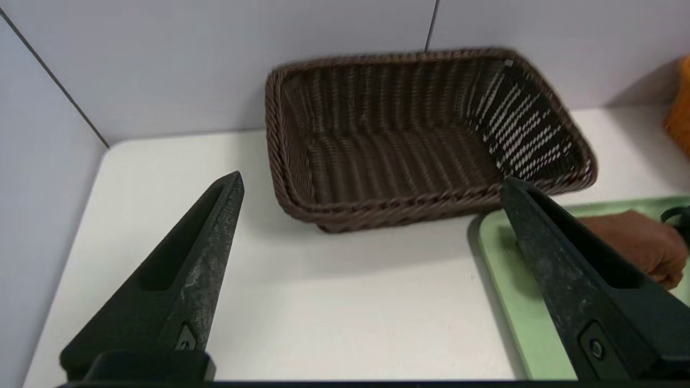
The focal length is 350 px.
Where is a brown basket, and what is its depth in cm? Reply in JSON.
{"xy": [403, 130], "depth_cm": 45.1}
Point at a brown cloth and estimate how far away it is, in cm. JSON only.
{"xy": [645, 240], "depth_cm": 31.0}
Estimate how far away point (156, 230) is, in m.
0.374
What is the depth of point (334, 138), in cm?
43.7
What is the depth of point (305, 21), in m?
0.353
